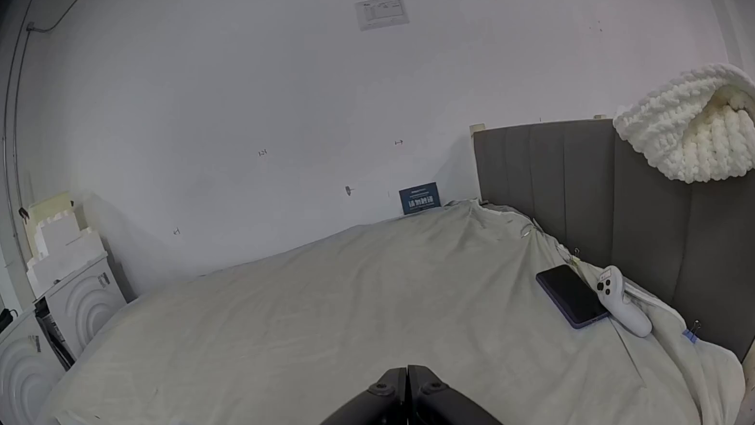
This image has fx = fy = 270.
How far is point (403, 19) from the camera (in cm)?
94.1
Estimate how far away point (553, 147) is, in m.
0.555
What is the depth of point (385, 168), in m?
1.180
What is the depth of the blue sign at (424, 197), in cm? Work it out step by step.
Physical size ≈ 17.3 cm
Opposite edges: (402, 202), (438, 194)
Size in pixels = √((438 - 402)² + (202 - 194)²) = 37 px
Distance = focal length · physical size / size in pixels = 270 · 17.3 / 37 = 126.2 cm
